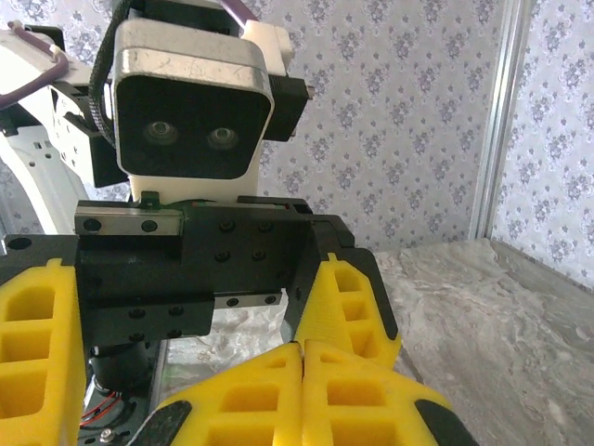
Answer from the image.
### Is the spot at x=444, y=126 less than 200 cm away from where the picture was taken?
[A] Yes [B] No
[A] Yes

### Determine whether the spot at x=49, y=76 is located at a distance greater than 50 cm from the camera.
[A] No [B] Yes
[A] No

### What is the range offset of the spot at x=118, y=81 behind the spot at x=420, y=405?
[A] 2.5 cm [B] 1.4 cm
[A] 2.5 cm

